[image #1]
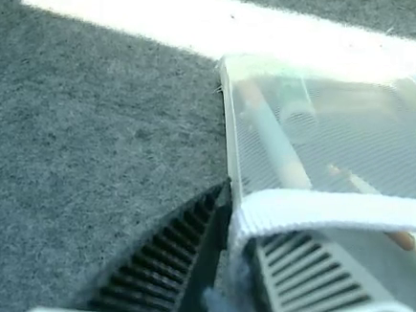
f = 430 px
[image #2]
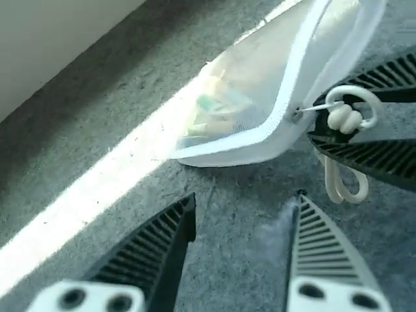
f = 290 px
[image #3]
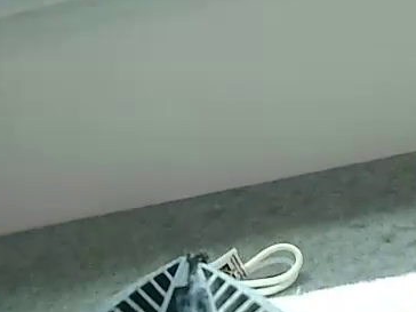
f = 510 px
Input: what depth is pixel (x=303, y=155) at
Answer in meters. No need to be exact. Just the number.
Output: 0.55
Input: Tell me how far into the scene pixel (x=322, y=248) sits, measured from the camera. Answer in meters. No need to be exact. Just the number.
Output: 0.45
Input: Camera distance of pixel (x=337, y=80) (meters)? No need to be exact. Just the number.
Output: 0.52
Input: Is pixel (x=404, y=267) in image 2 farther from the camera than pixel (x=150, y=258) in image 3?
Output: No
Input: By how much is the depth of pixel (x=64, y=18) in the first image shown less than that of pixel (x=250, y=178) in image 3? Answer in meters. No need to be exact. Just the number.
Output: 0.25
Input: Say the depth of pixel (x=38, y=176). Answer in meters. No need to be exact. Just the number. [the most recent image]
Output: 0.56
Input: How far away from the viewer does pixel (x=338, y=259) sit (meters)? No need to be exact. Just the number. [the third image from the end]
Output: 0.09
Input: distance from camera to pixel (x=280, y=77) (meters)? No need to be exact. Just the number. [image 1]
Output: 0.29
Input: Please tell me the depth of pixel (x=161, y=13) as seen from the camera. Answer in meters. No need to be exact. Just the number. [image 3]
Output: 0.48
